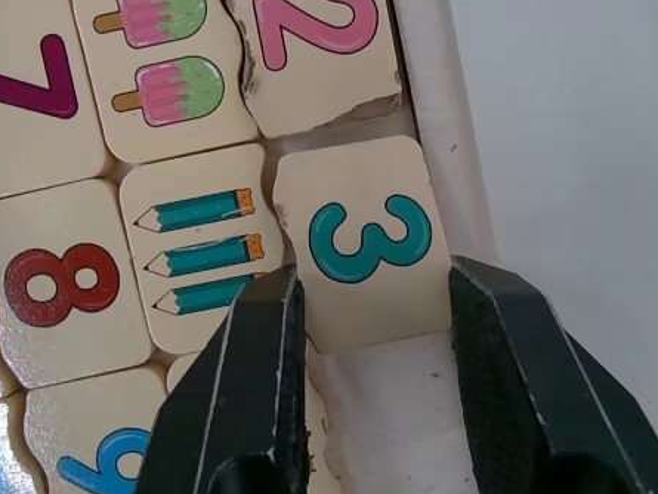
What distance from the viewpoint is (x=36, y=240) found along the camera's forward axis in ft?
0.343

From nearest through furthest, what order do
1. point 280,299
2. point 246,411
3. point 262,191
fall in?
point 246,411, point 280,299, point 262,191

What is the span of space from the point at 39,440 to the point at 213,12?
0.286 ft

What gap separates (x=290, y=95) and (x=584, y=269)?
0.214ft

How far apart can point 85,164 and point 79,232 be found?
0.013 meters

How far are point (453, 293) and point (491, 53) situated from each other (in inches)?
1.80

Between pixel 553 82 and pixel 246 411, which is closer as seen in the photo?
pixel 246 411

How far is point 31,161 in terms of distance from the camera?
10.3cm

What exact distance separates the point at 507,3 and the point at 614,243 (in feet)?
0.164

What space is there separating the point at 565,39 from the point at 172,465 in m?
0.099

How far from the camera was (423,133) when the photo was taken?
0.349 feet

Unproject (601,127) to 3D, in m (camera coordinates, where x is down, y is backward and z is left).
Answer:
(-0.023, -0.110, -0.052)

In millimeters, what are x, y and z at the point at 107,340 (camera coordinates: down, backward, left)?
(18, -108, 42)

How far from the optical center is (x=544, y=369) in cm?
6.7

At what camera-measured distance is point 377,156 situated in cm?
10.2

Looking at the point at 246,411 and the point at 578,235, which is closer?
the point at 246,411

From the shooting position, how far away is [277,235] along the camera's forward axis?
106mm

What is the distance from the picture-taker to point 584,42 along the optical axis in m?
0.108

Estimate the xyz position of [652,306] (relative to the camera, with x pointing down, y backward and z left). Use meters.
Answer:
(0.012, -0.114, -0.064)

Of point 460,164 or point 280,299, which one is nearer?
point 280,299

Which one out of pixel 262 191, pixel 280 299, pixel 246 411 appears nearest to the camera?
pixel 246 411

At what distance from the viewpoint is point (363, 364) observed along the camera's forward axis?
111 mm

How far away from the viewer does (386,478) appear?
0.376 feet
